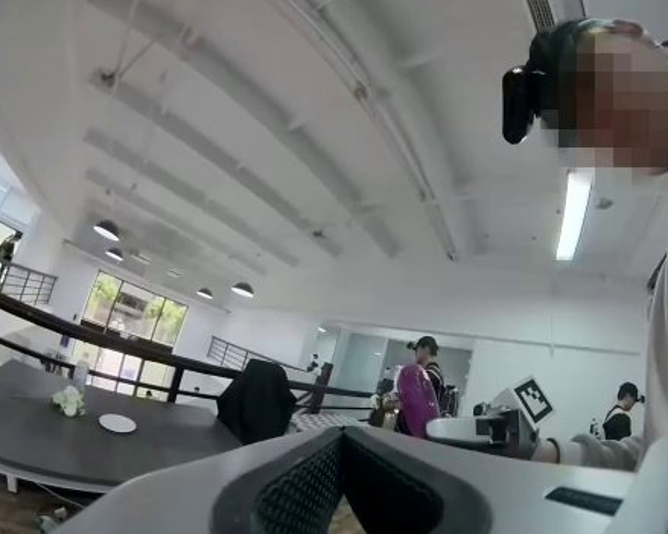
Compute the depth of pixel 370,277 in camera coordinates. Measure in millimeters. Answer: 4712 mm, roughly.
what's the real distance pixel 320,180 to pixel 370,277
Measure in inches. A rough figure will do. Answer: About 91 in apart.
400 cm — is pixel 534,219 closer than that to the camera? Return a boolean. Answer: True
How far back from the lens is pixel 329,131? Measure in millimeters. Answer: It's roughly 2669 mm from the lens.
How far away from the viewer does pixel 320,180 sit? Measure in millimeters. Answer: Looks like 3126 mm.
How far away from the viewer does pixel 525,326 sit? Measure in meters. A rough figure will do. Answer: 2.48 m.
